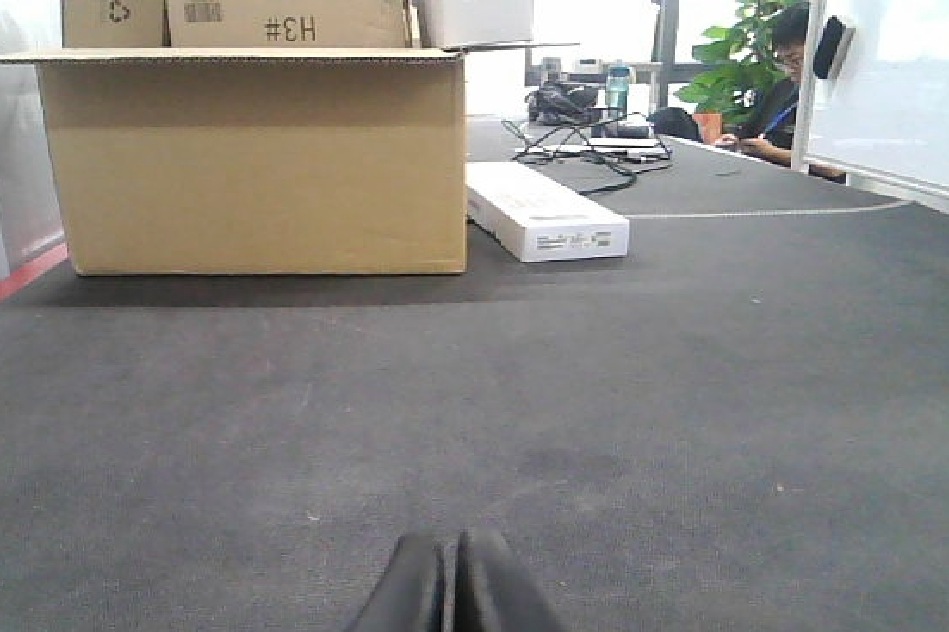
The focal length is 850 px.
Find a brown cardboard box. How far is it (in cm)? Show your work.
Position in the image: (204, 159)
Edge pixels: (52, 161), (464, 161)
Apparent size = 464 - 52 = 412 px
Physical size ≈ 44.0 cm
Depth = focal length * physical size / apparent size = 850 * 44.0 / 412 = 90.8 cm
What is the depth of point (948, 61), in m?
1.337
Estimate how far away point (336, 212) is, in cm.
95.2
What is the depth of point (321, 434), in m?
0.585
